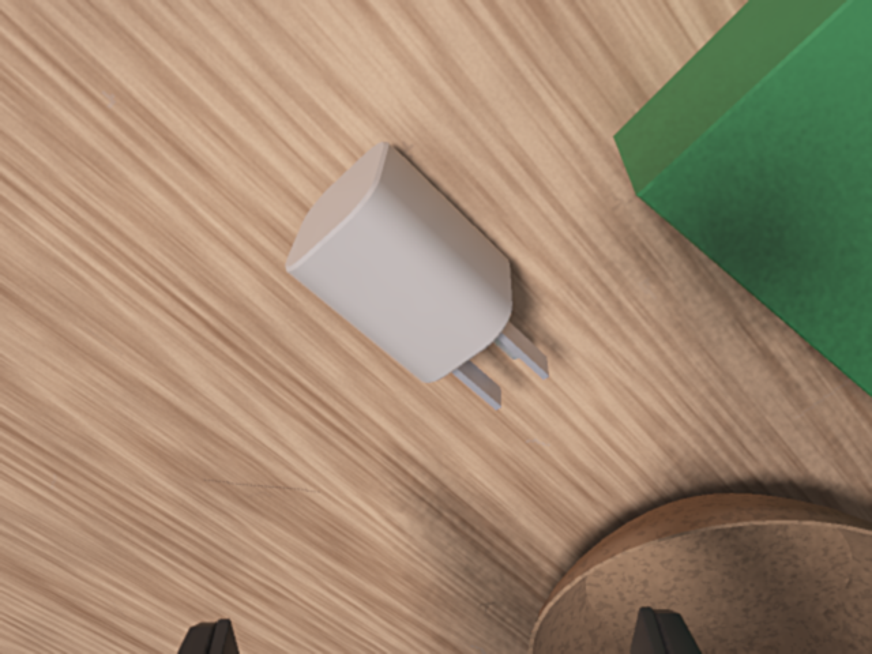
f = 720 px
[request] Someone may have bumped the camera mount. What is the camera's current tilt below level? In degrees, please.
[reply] 54°.
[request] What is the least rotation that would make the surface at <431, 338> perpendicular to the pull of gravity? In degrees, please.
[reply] 0°.
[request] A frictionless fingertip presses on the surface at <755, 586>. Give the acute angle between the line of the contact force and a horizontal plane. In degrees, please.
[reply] 90°.
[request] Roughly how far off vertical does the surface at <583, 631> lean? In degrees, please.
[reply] 44°.
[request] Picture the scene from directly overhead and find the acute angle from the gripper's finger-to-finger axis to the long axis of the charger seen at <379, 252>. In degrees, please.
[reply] 47°.
